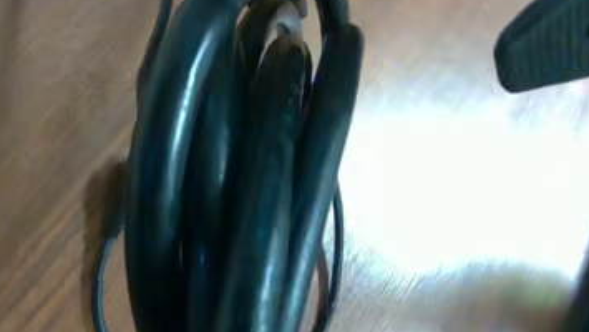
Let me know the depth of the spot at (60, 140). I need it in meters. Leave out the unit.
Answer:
0.287
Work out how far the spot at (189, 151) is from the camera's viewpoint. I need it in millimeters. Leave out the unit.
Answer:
66
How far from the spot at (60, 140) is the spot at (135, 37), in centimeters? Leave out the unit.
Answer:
7.8
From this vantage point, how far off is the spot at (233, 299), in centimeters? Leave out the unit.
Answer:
6.1
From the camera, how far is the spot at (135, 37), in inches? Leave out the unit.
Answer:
12.6
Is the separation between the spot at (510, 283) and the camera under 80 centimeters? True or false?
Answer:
True.
